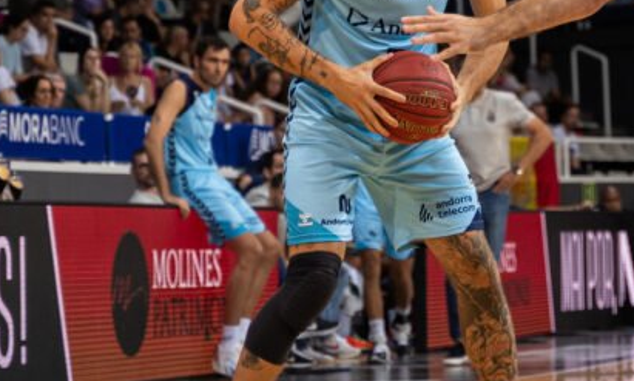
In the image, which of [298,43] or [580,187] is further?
[580,187]

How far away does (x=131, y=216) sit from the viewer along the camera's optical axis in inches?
429

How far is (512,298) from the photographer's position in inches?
578

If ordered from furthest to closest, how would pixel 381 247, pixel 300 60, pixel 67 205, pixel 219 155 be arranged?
pixel 219 155 > pixel 381 247 > pixel 67 205 > pixel 300 60

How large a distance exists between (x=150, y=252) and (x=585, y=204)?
8331 mm

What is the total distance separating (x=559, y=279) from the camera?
15710 mm

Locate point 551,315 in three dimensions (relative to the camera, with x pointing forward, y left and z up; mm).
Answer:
(15570, -1983, -1061)

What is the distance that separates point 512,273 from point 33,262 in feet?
18.7

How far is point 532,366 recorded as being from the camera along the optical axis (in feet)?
39.4

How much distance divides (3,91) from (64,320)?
449 cm

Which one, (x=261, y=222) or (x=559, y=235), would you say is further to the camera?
(x=559, y=235)

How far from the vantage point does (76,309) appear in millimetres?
10263

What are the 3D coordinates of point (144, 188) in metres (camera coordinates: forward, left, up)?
(12.54, 1.16, 0.01)

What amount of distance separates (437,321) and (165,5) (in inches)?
331

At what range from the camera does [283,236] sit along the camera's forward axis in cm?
1294

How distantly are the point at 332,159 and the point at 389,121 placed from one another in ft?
1.68

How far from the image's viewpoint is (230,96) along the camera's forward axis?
17.7 m

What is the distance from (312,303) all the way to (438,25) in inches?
67.4

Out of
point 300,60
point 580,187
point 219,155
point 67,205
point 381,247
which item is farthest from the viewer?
point 580,187

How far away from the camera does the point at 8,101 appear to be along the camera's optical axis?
559 inches

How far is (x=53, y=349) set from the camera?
10072 mm

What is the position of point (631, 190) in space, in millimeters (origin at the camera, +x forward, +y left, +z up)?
(20680, -3558, -8)

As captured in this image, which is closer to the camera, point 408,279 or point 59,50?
point 408,279
